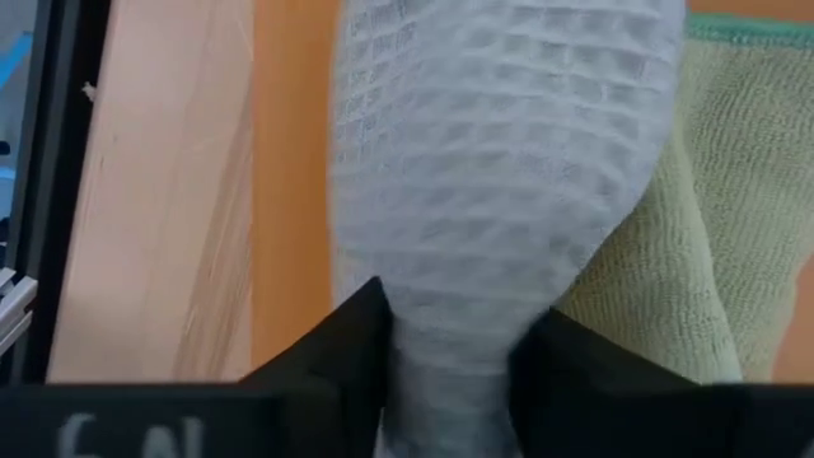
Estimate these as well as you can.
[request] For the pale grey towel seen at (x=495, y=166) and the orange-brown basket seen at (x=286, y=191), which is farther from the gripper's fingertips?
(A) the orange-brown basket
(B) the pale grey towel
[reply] A
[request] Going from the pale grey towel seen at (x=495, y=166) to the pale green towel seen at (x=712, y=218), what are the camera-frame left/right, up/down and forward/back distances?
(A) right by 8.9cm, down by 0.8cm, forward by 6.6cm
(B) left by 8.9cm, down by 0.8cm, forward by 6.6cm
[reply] A
